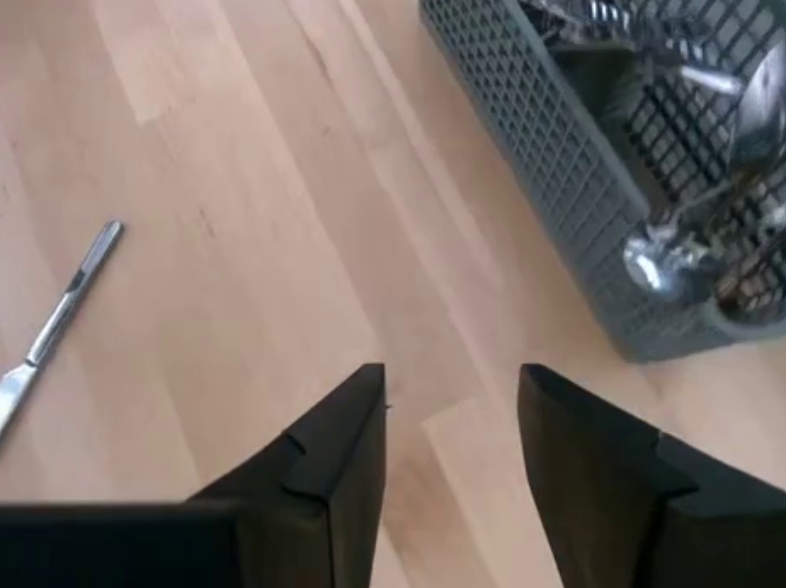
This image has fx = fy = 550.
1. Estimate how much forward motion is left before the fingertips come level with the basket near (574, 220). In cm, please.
It's 21.8 centimeters.
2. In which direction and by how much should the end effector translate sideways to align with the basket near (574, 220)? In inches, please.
Something like 3.5 inches to the right.
